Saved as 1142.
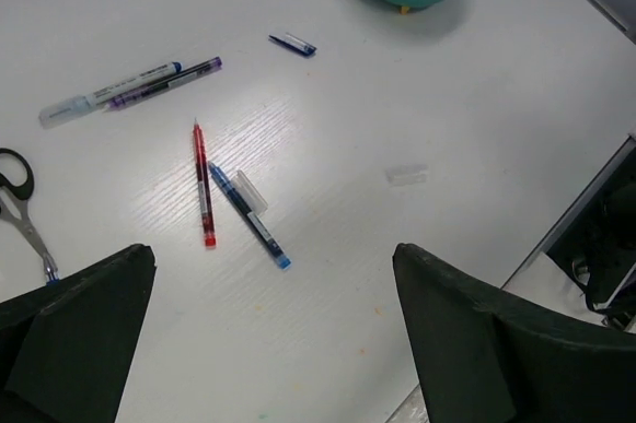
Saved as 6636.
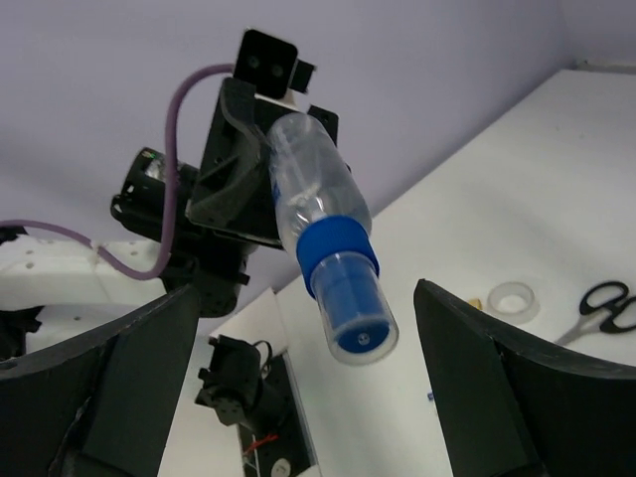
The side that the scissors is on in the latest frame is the right.
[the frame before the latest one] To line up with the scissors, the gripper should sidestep left.
